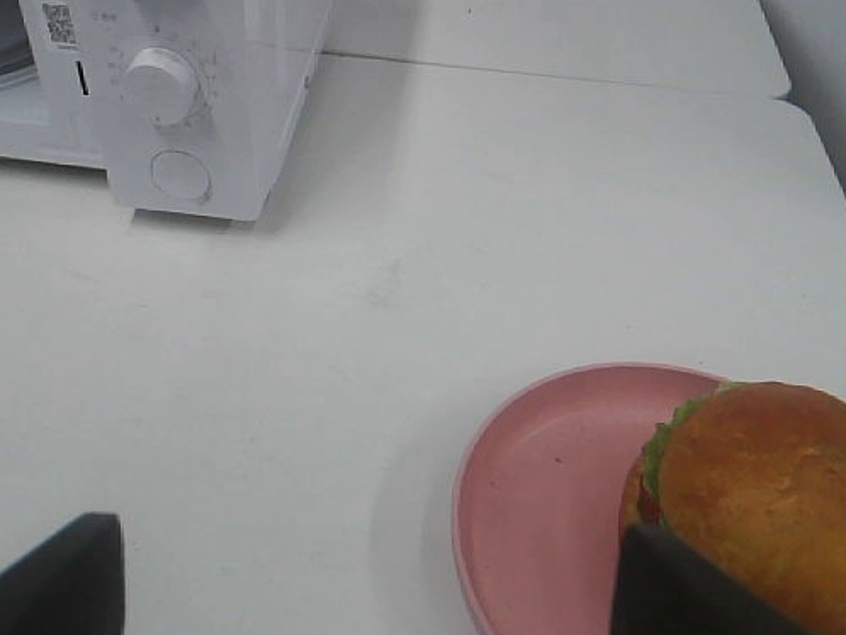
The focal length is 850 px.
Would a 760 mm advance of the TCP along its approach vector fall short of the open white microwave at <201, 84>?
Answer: no
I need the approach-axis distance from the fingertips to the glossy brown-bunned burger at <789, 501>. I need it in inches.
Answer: 6.2 in
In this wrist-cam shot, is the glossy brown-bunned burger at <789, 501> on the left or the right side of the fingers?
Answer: right
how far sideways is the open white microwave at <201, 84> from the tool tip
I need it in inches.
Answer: left: 3.5 in
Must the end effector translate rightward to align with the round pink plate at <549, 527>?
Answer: yes
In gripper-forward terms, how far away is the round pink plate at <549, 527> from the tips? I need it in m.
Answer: 0.237 m
